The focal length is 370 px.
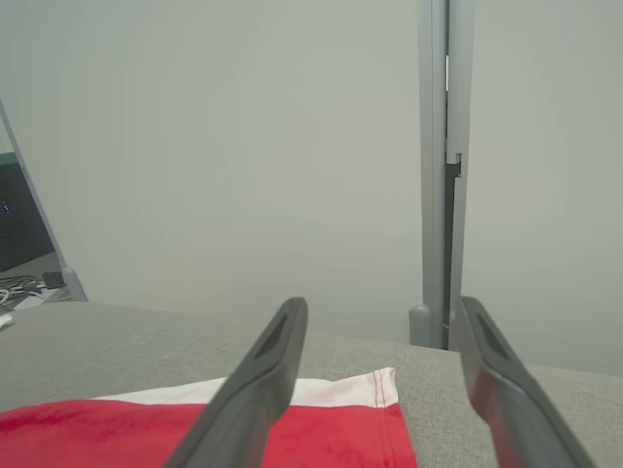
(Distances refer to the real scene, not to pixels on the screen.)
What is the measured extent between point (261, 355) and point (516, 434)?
0.06 meters

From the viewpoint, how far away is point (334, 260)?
27.28 inches

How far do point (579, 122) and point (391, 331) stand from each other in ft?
1.50

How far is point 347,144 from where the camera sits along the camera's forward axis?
1.998ft

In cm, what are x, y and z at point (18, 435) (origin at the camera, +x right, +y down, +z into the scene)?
(-17.8, 12.3, 23.6)

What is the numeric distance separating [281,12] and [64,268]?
0.92 m

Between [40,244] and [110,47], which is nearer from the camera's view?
[110,47]

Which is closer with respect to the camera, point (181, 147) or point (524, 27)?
point (524, 27)

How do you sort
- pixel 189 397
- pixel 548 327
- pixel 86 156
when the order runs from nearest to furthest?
pixel 189 397 < pixel 548 327 < pixel 86 156

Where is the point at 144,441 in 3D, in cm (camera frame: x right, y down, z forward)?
(-10.2, 12.7, 22.8)

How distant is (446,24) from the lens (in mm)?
498

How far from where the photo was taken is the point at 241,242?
2.584ft

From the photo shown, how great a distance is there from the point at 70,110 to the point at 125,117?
0.16 meters

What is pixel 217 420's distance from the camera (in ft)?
0.22

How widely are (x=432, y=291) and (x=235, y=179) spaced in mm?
421

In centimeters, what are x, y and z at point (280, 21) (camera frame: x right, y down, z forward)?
(-4.4, -31.7, 60.0)

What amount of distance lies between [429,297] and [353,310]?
0.16 m

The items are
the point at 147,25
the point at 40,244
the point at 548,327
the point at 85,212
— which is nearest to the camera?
the point at 548,327

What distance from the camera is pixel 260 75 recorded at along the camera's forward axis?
645mm

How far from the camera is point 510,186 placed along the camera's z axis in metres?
0.50

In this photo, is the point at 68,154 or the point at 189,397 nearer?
the point at 189,397

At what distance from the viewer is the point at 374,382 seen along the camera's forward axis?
0.26 metres

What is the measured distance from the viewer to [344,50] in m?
0.57
